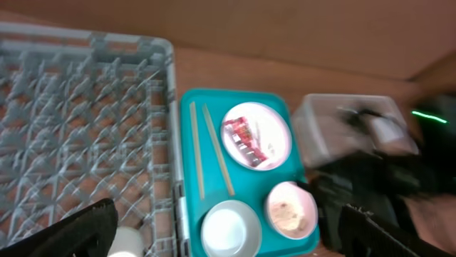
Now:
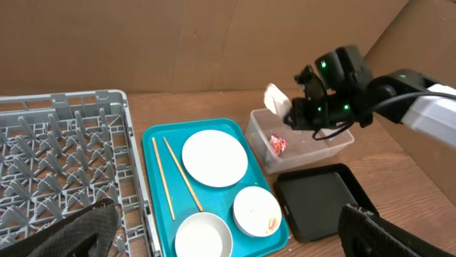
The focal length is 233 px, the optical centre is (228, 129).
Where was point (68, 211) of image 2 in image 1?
[97, 169]
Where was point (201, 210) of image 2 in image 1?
[232, 194]
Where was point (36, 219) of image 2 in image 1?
[66, 169]
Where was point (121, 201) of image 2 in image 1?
[152, 168]
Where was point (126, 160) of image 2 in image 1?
[162, 122]
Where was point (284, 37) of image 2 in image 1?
[369, 11]
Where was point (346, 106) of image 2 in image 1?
moved
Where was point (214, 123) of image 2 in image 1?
[260, 98]
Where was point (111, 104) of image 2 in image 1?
[154, 54]
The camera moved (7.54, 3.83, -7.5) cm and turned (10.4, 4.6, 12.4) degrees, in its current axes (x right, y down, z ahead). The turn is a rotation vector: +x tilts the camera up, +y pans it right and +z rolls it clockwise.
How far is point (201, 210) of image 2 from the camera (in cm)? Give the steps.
Match in image 1: (232, 194)
Lens distortion: small
Without the rotation = (232, 194) rotated by (-10.4, -4.6, -12.4) degrees = (233, 242)
Disparity in x = 233 - 201 = 32 px
Pixels from centre = 233 - 228 = 5 px
Depth = (focal length × move right - pixels from centre × move ahead) / disparity = (233 × 7.54 - 5 × (-7.5)) / 32 = (1756.82 - (-37.5)) / 32 = 1794.32 / 32 = 56.1 cm
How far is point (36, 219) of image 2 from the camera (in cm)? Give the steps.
Match in image 1: (66, 169)
Lens distortion: small
Without the rotation = (66, 169) rotated by (-10.4, -4.6, -12.4) degrees = (44, 260)
Disparity in y = 260 - 219 = 41 px
Pixels from centre = 260 - 129 = 131 px
Depth = (focal length × move down - pixels from centre × move ahead) / disparity = (233 × 3.83 - 131 × (-7.5)) / 41 = (892.39 - (-982.5)) / 41 = 1874.89 / 41 = 45.7 cm
